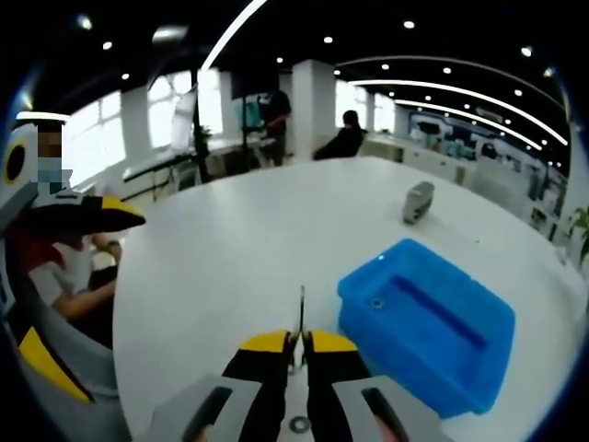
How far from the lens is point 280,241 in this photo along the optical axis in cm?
29.6

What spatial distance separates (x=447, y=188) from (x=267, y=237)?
2.368ft

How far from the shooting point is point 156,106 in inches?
85.16

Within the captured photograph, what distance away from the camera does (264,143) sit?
1859 millimetres

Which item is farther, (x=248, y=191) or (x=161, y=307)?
(x=248, y=191)

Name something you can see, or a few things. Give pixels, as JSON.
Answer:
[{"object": "tweezers", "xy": [302, 309]}]

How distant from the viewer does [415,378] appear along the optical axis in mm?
98

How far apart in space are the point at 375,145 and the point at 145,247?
3457 mm

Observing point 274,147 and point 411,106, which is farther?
point 411,106

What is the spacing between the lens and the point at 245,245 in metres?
0.287

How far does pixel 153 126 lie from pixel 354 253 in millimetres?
3816

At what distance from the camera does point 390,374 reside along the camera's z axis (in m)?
0.122

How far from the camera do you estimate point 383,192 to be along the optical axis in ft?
1.594

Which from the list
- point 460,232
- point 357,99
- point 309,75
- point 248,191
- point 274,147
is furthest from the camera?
point 357,99

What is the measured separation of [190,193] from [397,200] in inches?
22.62

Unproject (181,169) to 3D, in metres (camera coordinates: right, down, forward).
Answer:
(-1.144, -0.643, 1.615)

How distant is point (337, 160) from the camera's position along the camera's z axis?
0.829 metres

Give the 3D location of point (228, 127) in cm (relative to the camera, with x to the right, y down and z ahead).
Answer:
(-133.8, -209.5, 323.2)
